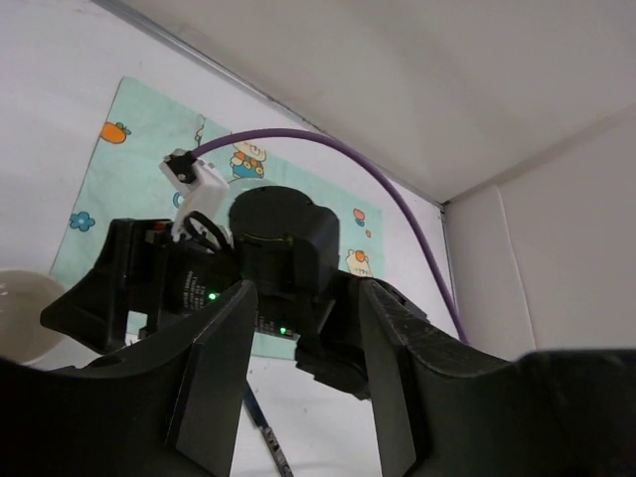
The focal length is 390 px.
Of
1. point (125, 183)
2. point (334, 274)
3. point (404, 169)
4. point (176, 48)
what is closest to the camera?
point (334, 274)

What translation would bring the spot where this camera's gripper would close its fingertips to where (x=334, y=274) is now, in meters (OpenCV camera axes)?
(0.016, 0.006, 0.129)

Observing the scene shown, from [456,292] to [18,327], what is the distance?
940mm

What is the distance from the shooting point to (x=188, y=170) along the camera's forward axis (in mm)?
307

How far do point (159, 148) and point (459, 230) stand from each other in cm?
82.9

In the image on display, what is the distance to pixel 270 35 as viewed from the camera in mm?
652

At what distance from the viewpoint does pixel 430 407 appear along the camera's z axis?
56 millimetres

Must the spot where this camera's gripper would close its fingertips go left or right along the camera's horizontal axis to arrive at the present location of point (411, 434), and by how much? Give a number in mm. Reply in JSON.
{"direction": "right", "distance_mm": 22}

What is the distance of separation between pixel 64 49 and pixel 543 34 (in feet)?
2.446

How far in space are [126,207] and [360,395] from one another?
0.384 m

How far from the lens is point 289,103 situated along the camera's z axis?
2.584ft

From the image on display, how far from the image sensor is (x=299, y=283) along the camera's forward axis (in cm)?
26.2

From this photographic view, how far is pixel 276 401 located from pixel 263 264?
361 millimetres

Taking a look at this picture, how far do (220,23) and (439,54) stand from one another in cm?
38.3

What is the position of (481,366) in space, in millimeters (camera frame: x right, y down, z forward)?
(28, 21, 68)

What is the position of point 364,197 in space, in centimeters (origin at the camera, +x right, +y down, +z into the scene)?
(9.6, -10.3, 85.7)

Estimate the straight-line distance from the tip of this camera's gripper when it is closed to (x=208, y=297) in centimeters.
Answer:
17.2

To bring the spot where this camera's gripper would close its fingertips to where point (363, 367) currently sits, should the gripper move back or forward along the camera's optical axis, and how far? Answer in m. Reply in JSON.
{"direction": "forward", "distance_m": 0.120}

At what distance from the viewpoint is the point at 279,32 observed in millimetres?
647

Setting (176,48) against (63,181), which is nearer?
(63,181)

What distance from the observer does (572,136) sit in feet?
2.955

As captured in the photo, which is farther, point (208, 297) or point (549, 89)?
point (549, 89)

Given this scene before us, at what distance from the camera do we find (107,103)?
526 millimetres

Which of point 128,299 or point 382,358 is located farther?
point 128,299

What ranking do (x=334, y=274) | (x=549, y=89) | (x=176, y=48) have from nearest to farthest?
1. (x=334, y=274)
2. (x=176, y=48)
3. (x=549, y=89)

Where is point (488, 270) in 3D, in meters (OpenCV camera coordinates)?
(0.428, 0.068, 0.990)

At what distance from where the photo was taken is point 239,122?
68.1 centimetres
